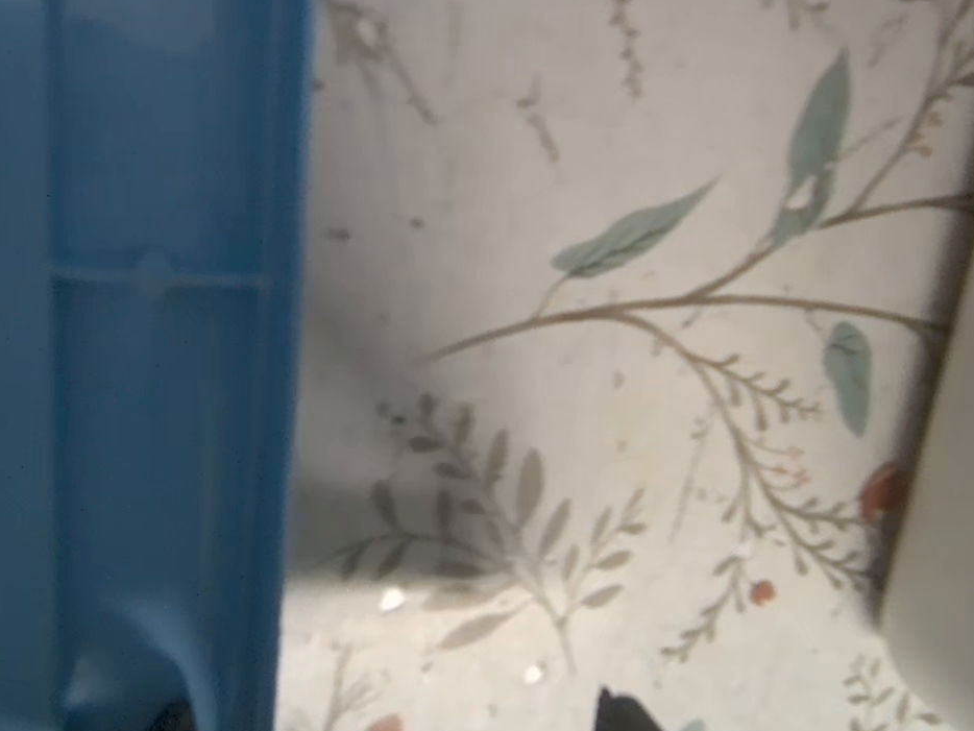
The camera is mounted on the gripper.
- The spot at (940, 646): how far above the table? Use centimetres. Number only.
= 1.5
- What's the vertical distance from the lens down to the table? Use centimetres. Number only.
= 8.7
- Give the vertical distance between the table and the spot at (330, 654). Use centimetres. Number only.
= 0.0
